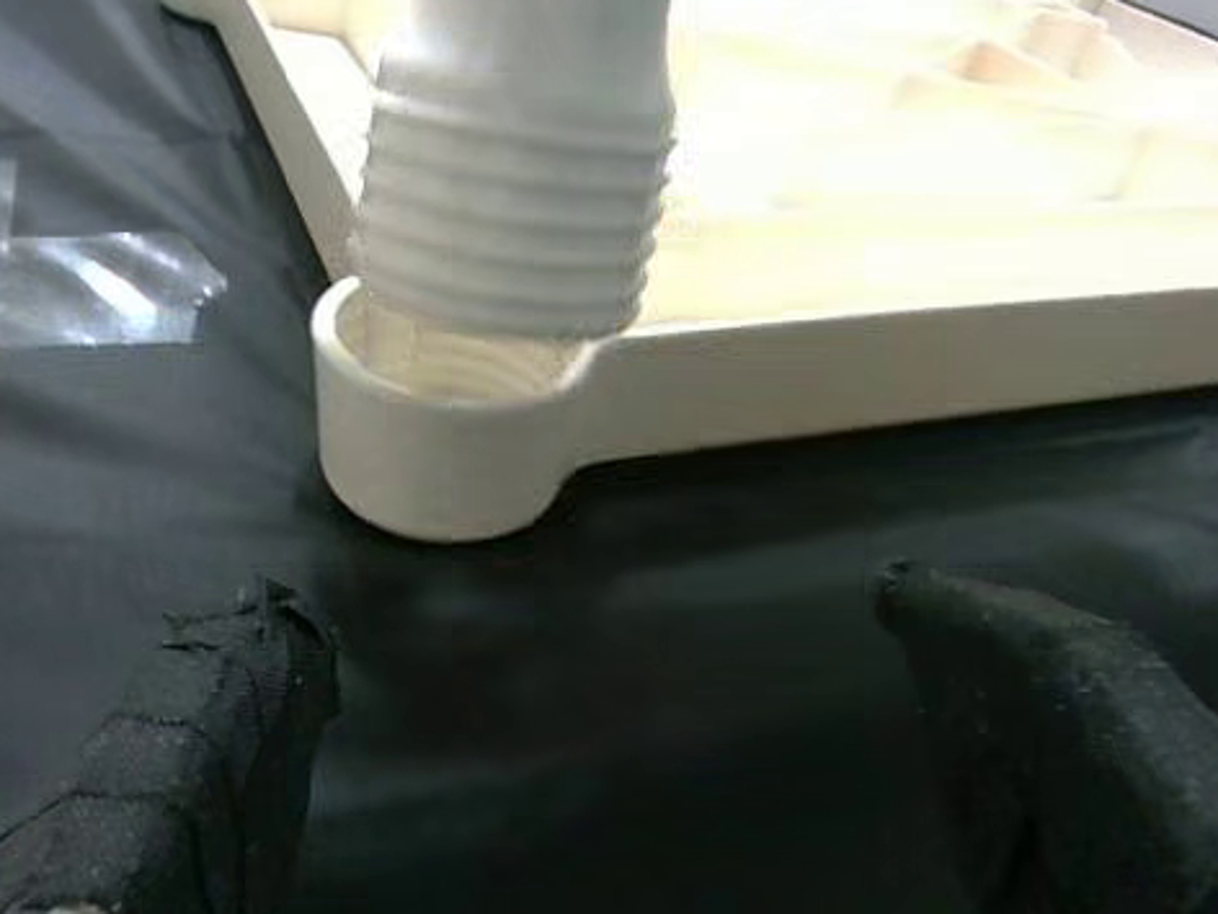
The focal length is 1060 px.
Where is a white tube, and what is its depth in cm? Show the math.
Pixel: (519, 138)
Endpoints: (379, 89), (672, 133)
Apparent span = √((672 − 379)² + (133 − 89)²) = 296 px
Real span ≈ 4.6 cm
Distance = focal length × real span / apparent span = 1060 × 4.6 / 296 = 16.5 cm
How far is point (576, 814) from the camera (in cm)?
17.3
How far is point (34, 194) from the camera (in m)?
0.28
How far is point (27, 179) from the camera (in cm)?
28.6
